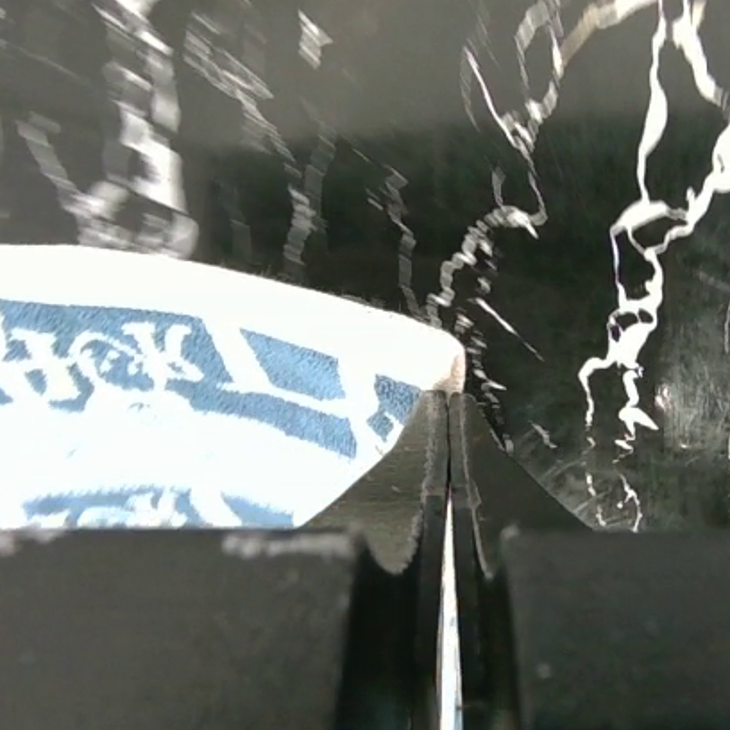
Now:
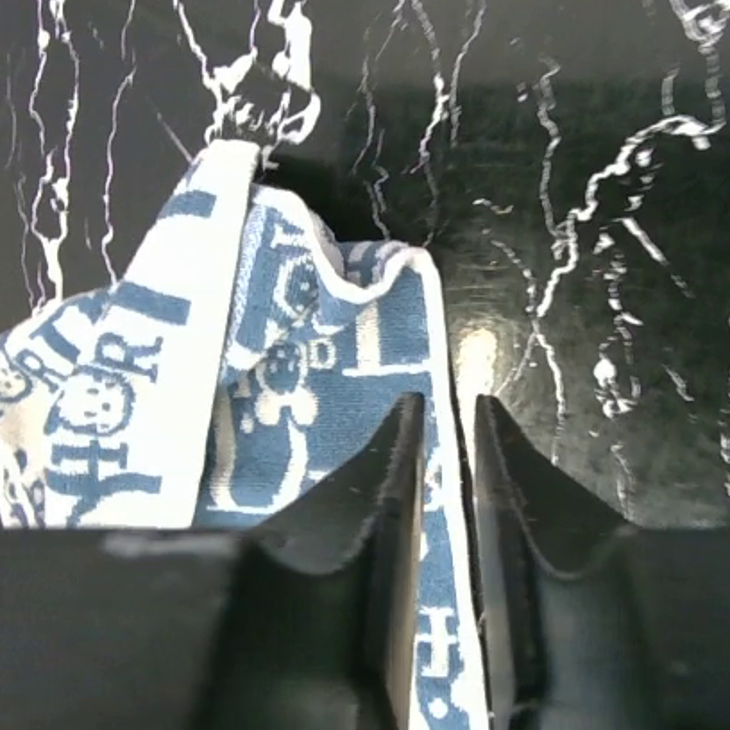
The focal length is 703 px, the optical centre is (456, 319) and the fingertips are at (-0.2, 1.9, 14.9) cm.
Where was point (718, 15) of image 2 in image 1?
[529, 125]
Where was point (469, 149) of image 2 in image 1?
[333, 253]
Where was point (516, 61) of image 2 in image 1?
[362, 173]
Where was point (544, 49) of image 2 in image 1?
[387, 159]
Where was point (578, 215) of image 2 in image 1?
[437, 300]
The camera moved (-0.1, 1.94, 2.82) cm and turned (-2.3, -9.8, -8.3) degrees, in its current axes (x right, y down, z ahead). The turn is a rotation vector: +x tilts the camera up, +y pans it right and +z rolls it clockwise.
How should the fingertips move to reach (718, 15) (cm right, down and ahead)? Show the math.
Match in image 1: (529, 125)
Lens distortion: small
With the camera's turn undone = (529, 125) rotated by (2.3, 9.8, 8.3) degrees = (686, 109)
Disparity in y = 109 - 15 = 94 px
Pixels from centre = 109 - 319 = -210 px
Depth = (focal length * move down - pixels from centre * move ahead) / disparity = (703 * 1.94 - (-210) * 2.82) / 94 = (1363.82 - (-592.2)) / 94 = 1956.02 / 94 = 20.8 cm
Right of the camera = (x - centre x) * depth / focal length = (718 - 456) * 20.8 / 703 = 7.8 cm
Down from the camera = (y - centre y) * depth / focal length = (15 - 319) * 20.8 / 703 = -9.0 cm
Offset = (right, down, depth) - fingertips = (7.8, -9.0, 20.8) - (-0.2, 1.9, 14.9) = (8.0, -10.9, 5.9) cm
Between the fingers? no
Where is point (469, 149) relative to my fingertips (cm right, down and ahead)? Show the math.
Match in image 1: (333, 253)
Lens distortion: small
With the camera's turn undone = (333, 253) rotated by (2.3, 9.8, 8.3) degrees = (466, 217)
Disparity in y = 217 - 149 = 68 px
Pixels from centre = 217 - 319 = -102 px
Depth = (focal length * move down - pixels from centre * move ahead) / disparity = (703 * 1.94 - (-102) * 2.82) / 68 = (1363.82 - (-287.64)) / 68 = 1651.46 / 68 = 24.3 cm
Right of the camera = (x - centre x) * depth / focal length = (469 - 456) * 24.3 / 703 = 0.4 cm
Down from the camera = (y - centre y) * depth / focal length = (149 - 319) * 24.3 / 703 = -5.9 cm
Offset = (right, down, depth) - fingertips = (0.4, -5.9, 24.3) - (-0.2, 1.9, 14.9) = (0.6, -7.8, 9.4) cm
Between the fingers? no
